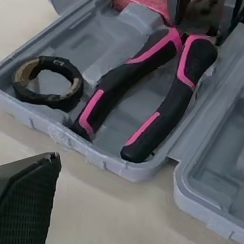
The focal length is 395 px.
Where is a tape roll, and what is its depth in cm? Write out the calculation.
Position in the image: (24, 83)
Edge pixels: (14, 73), (82, 88)
Span in the image = √((82 − 14)² + (88 − 73)²) = 70 px
Physical span ≈ 4.3 cm
Depth = focal length × physical span ÷ span in the image = 395 × 4.3 ÷ 70 = 24.3 cm
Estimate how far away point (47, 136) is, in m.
0.237
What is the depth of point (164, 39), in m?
0.263
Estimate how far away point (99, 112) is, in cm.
23.3
